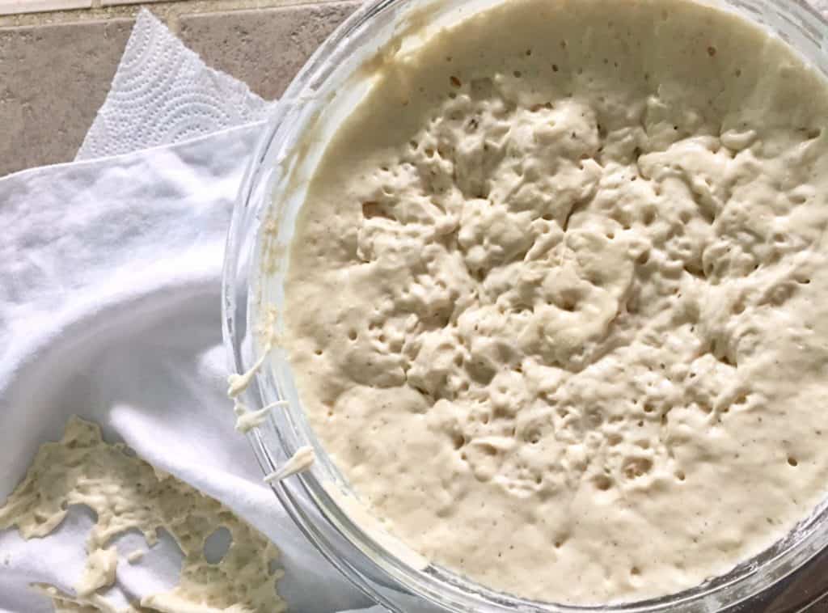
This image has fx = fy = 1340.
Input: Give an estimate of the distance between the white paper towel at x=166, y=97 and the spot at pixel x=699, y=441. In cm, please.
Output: The distance of the white paper towel at x=166, y=97 from the spot at pixel x=699, y=441 is about 28.4 cm.
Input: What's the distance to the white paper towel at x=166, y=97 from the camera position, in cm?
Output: As far as I can tell, the white paper towel at x=166, y=97 is 61.3 cm from the camera.
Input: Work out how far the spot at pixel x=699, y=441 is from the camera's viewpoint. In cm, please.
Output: The spot at pixel x=699, y=441 is at a depth of 51.8 cm.
